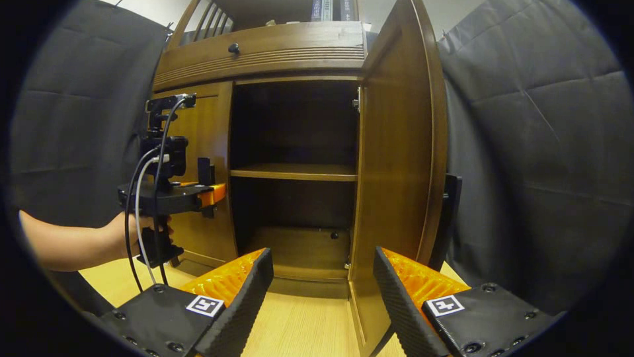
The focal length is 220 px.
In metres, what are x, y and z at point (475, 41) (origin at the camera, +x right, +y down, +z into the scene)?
(0.733, -0.696, 0.569)

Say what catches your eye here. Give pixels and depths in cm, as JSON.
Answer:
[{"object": "round knob", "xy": [234, 48], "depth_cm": 35.2}]

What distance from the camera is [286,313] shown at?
412mm

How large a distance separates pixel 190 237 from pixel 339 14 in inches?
32.51

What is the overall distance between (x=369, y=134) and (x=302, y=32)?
0.978 ft

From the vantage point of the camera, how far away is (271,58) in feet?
1.18

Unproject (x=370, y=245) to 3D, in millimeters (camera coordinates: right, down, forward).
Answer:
(73, 107, 276)

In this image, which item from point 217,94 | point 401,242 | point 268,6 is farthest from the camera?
point 268,6

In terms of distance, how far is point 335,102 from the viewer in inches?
23.94

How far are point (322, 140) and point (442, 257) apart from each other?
59.8cm

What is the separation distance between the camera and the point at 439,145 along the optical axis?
4.28 inches

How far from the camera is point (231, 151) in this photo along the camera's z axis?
1.355ft

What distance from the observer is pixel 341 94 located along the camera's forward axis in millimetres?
488

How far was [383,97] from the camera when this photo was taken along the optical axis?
0.21 meters

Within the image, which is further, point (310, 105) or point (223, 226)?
point (310, 105)

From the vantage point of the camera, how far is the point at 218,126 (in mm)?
395

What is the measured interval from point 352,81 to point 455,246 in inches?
36.47

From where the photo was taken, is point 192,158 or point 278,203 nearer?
point 192,158
